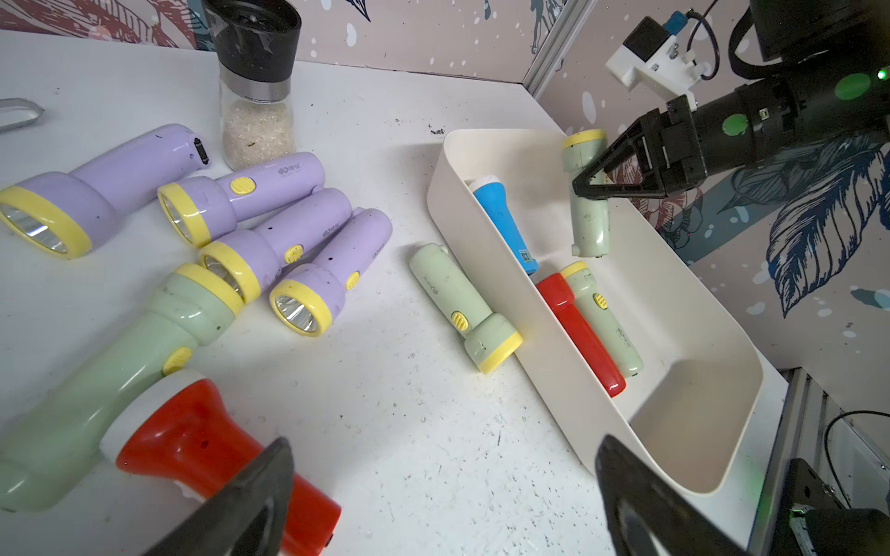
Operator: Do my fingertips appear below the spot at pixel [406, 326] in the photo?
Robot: yes
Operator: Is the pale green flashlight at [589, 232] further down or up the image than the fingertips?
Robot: up
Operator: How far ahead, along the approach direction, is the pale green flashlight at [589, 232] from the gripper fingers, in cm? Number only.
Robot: 24.6
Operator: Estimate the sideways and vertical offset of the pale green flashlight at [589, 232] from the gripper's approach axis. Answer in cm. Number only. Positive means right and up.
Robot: [15.4, -2.5]
